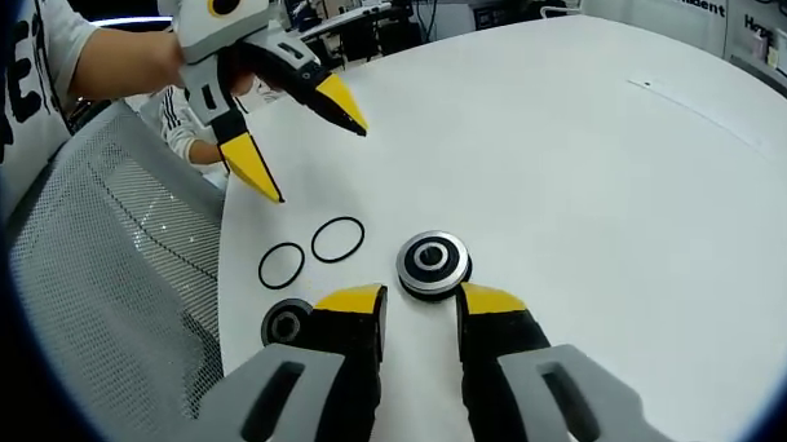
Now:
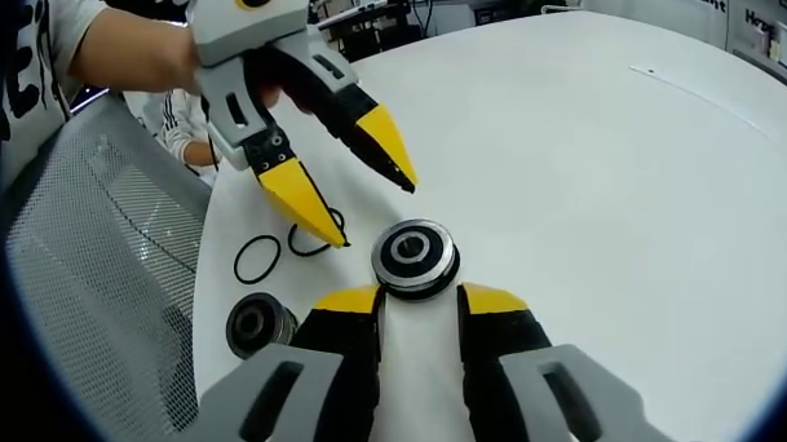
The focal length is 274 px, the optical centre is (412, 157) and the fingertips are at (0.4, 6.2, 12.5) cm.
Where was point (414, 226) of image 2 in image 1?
[433, 237]
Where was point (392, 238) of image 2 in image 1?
[414, 247]
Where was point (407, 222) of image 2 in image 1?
[427, 233]
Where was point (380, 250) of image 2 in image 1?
[404, 257]
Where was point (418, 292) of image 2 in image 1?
[435, 296]
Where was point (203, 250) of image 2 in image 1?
[223, 256]
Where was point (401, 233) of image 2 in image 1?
[422, 243]
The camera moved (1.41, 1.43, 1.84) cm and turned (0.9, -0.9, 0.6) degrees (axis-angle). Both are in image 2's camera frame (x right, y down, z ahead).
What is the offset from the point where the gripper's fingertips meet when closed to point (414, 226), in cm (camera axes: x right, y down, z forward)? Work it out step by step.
Same point in image 1: (433, 237)
Lens distortion: small
Corrected for the turn = (433, 237) rotated by (-0.9, 0.9, -0.6) degrees = (438, 242)
Disparity in x = 438 − 414 = 24 px
Pixels from centre = 438 − 412 = 26 px
Depth = (focal length × move right − pixels from centre × move ahead) / disparity = (274 × 1.41 − 26 × 1.84) / 24 = (386.34 − 47.84) / 24 = 338.5 / 24 = 14.1 cm
Right of the camera = (x − centre x) × depth / focal length = (414 − 412) × 14.1 / 274 = 0.1 cm
Down from the camera = (y − centre y) × depth / focal length = (226 − 157) × 14.1 / 274 = 3.6 cm
From the fingertips = (right, down, depth) − fingertips = (0.1, 3.6, 14.1) − (0.4, 6.2, 12.5) = (-0.3, -2.6, 1.6) cm
Between the fingers? no
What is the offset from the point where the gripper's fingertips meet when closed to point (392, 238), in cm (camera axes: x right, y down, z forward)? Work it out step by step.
Same point in image 1: (414, 247)
Lens distortion: small
Corrected for the turn = (414, 247) rotated by (-0.9, 0.9, -0.6) degrees = (419, 252)
Disparity in x = 419 − 392 = 27 px
Pixels from centre = 419 − 412 = 7 px
Depth = (focal length × move right − pixels from centre × move ahead) / disparity = (274 × 1.41 − 7 × 1.84) / 27 = (386.34 − 12.88) / 27 = 373.46 / 27 = 13.8 cm
Right of the camera ≈ -1.1 cm
Down from the camera ≈ 4.2 cm
From the fingertips = (right, down, depth) − fingertips = (-1.1, 4.2, 13.8) − (0.4, 6.2, 12.5) = (-1.5, -2.0, 1.3) cm
Between the fingers? no
